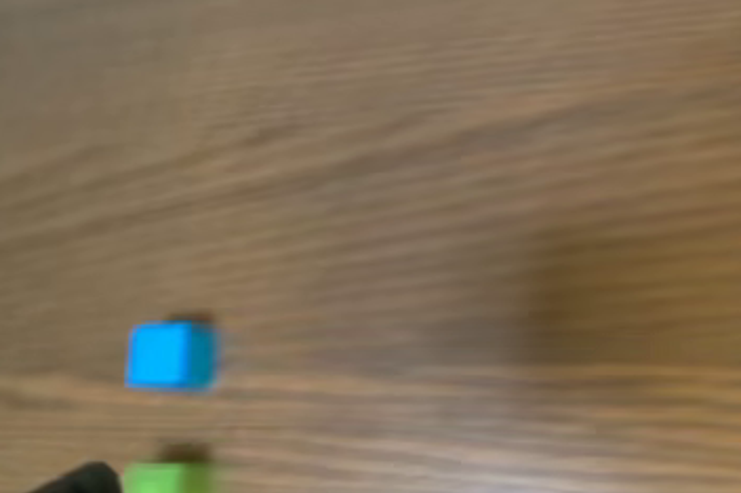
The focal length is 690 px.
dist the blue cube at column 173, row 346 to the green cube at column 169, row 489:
6.3 centimeters
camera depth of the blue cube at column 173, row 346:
31.5 centimeters
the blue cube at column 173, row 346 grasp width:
3.9 centimeters
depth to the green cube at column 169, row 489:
30.1 centimeters
